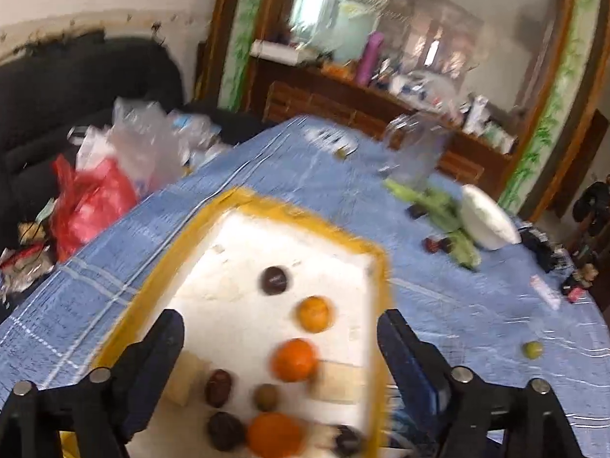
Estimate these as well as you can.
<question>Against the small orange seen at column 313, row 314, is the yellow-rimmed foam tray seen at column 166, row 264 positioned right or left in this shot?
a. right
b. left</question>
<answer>b.</answer>
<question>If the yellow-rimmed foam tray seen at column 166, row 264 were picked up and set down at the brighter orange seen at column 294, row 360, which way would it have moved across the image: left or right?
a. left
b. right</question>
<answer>b.</answer>
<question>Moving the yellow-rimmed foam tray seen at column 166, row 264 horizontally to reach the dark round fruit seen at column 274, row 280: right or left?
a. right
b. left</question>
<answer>a.</answer>
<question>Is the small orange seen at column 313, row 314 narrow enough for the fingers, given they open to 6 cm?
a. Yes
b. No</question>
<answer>a.</answer>
